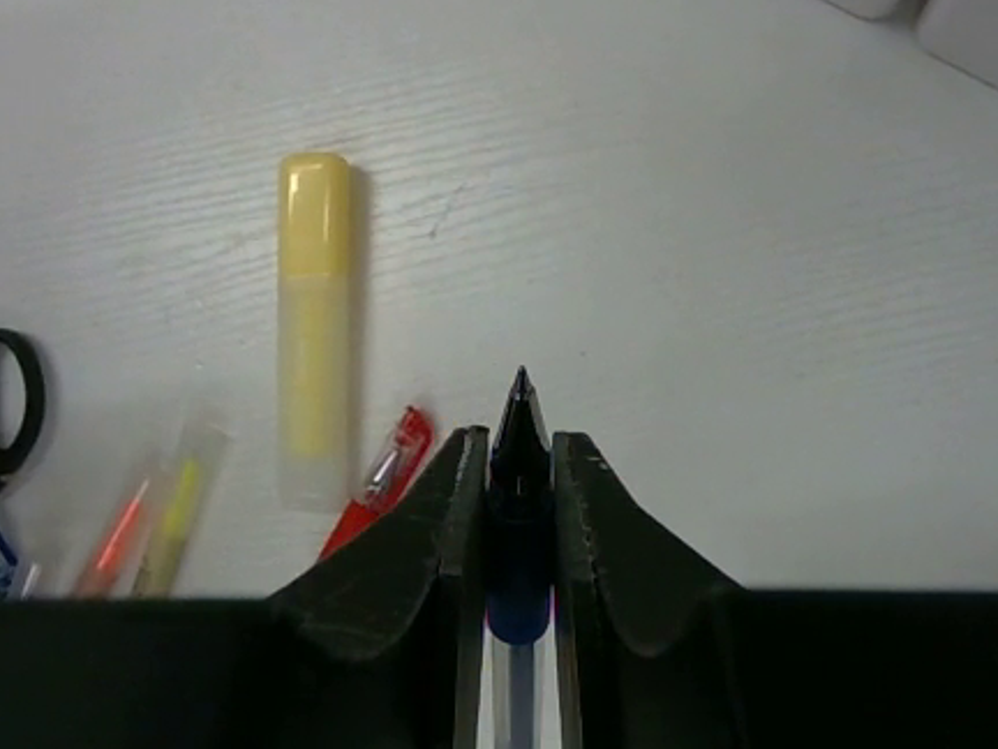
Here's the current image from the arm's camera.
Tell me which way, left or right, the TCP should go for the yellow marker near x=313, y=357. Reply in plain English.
For the yellow marker near x=313, y=357, it's left.
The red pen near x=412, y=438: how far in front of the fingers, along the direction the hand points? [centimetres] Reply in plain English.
It's 8.5 cm.
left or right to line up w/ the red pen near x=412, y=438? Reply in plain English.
The red pen near x=412, y=438? left.
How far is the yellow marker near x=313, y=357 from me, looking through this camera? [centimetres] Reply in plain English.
It's roughly 29.5 cm from the lens.
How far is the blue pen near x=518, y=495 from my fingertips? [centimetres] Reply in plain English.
Distance is 2.1 cm.
